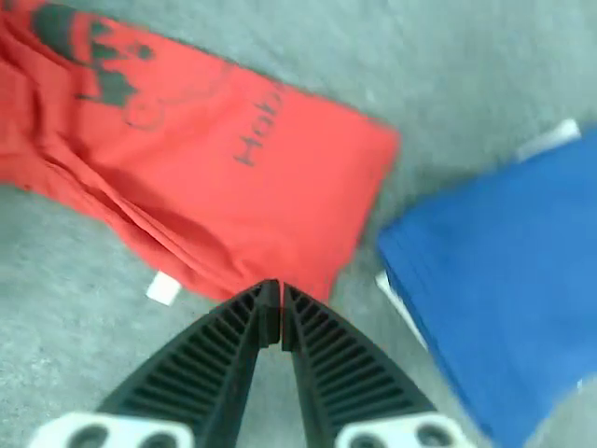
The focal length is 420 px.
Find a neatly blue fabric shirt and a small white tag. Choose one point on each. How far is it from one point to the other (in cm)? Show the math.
Neatly blue fabric shirt: at (490, 260), depth ≈ 25.6 cm
Small white tag: at (164, 288), depth ≈ 26.7 cm
Offset in the image plane ≈ 20.2 cm
Depth offset = 26.7 - 25.6 = 1.1 cm
Distance = √(offset in the image plane² + depth offset²) = √(20.2² + 1.1²) = 20.2 cm
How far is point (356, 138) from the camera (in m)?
0.272
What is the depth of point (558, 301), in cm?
25.6
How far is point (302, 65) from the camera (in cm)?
26.5
